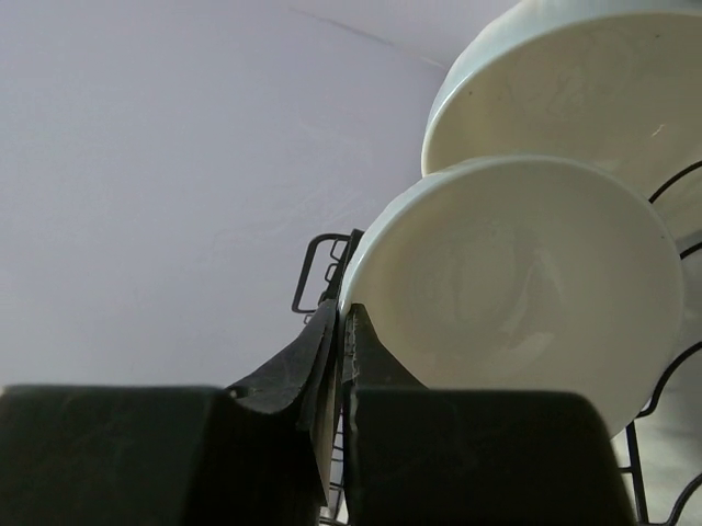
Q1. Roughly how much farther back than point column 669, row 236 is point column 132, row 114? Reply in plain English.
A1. Point column 132, row 114 sits 0.481 metres further back.

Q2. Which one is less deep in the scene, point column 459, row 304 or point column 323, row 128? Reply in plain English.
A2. Point column 459, row 304 is closer.

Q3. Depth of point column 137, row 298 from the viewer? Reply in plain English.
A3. Point column 137, row 298 sits about 0.631 metres away.

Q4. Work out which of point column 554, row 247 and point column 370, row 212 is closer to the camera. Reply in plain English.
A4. Point column 554, row 247 is the nearer one.

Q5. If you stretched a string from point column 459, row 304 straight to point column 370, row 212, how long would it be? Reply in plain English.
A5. That's roughly 0.508 metres.

